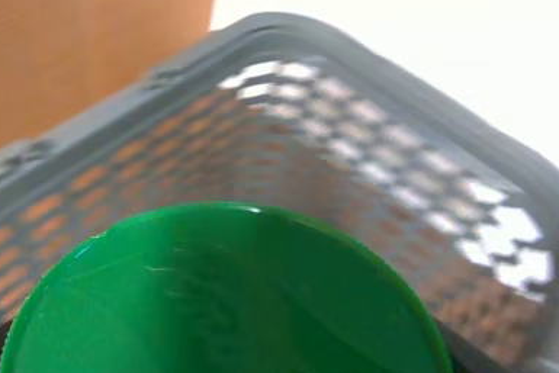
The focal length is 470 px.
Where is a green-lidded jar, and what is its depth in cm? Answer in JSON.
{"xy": [221, 317], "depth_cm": 6.9}
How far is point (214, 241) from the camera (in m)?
0.07
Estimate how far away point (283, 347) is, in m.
0.07
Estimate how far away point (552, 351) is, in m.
0.25
